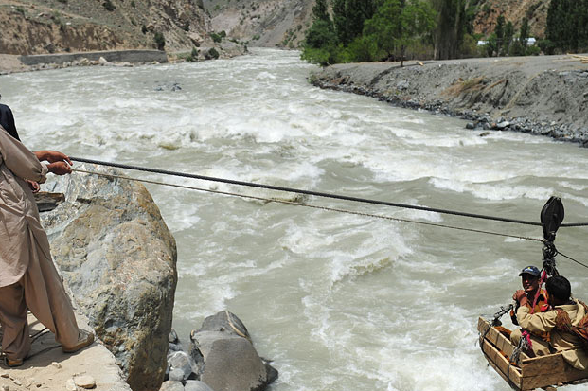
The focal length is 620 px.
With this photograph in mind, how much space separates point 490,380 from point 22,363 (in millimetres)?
4887

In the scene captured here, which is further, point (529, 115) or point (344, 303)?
point (529, 115)

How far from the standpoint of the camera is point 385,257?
9.60 metres

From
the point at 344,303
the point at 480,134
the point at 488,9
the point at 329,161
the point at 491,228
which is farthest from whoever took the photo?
the point at 488,9

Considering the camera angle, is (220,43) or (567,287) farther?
(220,43)

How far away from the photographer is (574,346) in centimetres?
414

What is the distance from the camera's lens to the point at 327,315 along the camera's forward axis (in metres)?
7.97

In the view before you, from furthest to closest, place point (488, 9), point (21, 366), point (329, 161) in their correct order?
point (488, 9) > point (329, 161) > point (21, 366)

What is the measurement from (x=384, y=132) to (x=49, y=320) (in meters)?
15.9

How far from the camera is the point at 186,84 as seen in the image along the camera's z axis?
98.8 feet

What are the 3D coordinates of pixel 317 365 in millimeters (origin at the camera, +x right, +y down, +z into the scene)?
(256, 1873, 6847)

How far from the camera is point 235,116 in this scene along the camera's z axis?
19277mm

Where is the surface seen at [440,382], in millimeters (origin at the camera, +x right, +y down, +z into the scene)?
(1528, 1951, 6597)

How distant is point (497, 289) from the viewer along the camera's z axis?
868 cm

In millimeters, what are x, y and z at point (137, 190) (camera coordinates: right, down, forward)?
(-1376, -42, 5399)

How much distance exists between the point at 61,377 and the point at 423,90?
23541 mm

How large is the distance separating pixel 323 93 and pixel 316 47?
1593 cm

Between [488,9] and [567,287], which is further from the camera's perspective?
[488,9]

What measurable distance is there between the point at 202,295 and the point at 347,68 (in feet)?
86.5

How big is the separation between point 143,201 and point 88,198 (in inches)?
18.6

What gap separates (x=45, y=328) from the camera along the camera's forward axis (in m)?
4.20

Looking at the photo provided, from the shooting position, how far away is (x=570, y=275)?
362 inches

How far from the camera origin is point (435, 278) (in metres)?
9.04
